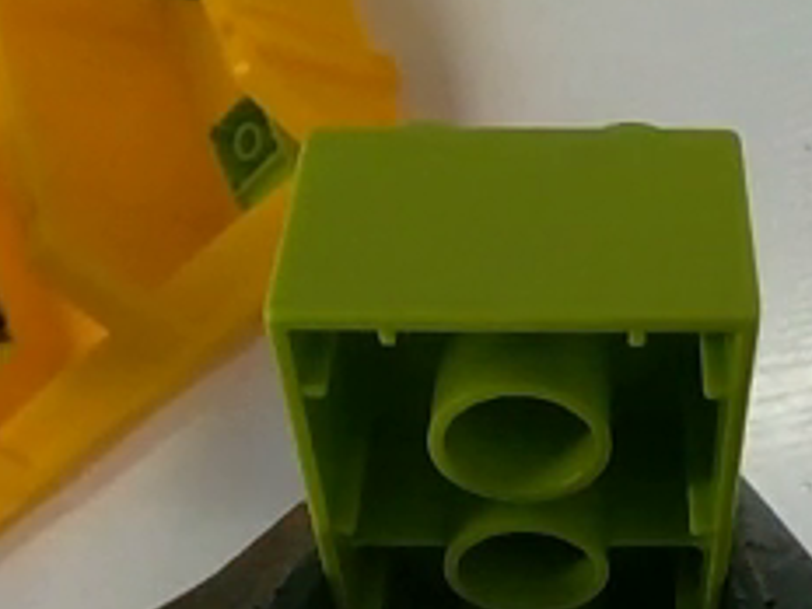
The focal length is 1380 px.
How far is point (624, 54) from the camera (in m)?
0.429
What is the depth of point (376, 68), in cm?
47.5
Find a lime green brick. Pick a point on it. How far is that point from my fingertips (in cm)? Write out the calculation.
Where the fingertips would meet: pixel (541, 500), depth ≈ 14.9 cm
Lime green brick: pixel (512, 316), depth ≈ 9.1 cm
Ahead = object depth - fingertip depth = 9.1 - 14.9 = -5.8 cm
Right of the fingertips ≈ 0.0 cm
Down from the fingertips ≈ -1.9 cm
Straight-line distance = √(ahead² + right² + down²) = √((-5.8)² + 0.0² + (-1.9)²) = 6.1 cm
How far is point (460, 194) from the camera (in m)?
0.098
